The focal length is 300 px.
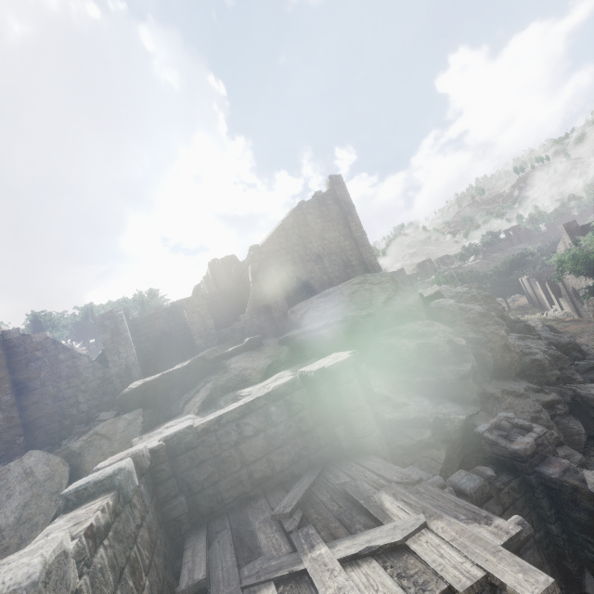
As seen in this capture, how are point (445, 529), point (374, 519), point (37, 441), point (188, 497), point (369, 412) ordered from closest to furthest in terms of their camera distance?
point (445, 529)
point (374, 519)
point (188, 497)
point (369, 412)
point (37, 441)

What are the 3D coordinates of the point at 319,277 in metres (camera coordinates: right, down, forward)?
(1.78, -1.49, 23.25)

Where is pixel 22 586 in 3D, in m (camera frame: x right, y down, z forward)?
(-1.67, 1.76, 1.81)

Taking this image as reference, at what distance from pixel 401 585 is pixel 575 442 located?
645 inches

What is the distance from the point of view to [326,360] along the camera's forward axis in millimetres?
7770

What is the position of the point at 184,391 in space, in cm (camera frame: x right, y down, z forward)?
(-567, 474, 1494)

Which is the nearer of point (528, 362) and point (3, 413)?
point (3, 413)

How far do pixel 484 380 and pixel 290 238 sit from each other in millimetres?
15646

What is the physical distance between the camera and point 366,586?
3.33 meters

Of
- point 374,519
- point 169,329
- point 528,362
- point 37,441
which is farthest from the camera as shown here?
point 169,329

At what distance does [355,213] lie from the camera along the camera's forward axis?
25969 mm

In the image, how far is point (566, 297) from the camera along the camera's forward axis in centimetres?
4259

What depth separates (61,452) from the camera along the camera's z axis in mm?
11570

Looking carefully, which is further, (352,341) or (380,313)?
(380,313)

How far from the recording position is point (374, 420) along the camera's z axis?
6965 mm

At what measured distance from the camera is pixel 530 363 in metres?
17.3

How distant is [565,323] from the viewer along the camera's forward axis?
41.2m

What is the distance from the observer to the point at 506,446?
8539 mm

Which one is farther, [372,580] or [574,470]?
[574,470]

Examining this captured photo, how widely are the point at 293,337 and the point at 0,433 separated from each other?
571 inches

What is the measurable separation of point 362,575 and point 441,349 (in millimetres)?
11753

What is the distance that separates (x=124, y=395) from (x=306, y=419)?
10198mm

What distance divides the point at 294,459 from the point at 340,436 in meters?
1.14
